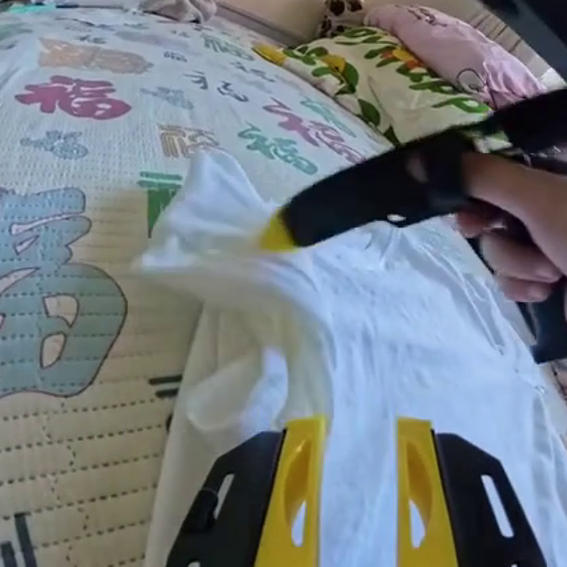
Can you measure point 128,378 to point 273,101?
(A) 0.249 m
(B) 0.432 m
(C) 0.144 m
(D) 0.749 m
D
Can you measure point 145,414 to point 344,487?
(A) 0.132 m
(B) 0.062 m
A
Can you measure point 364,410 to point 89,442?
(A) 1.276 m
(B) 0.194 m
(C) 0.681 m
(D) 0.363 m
B
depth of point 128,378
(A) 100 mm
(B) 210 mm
B
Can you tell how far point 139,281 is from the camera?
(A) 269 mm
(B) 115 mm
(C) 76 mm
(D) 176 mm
A
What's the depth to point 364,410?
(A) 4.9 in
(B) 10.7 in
B
